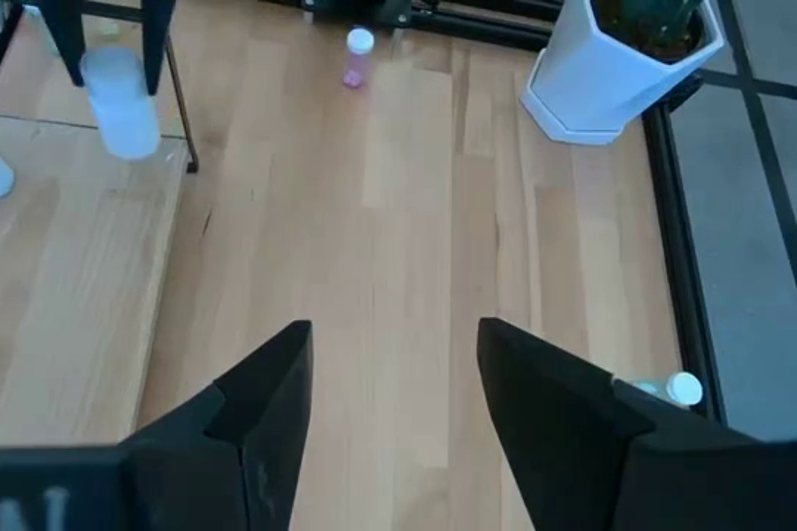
* **the pink bottle near (359, 42) vert. offset from the gripper's centerline, wrist cam:** 0.10 m up
* **TCP approach distance the pink bottle near (359, 42):** 0.43 m
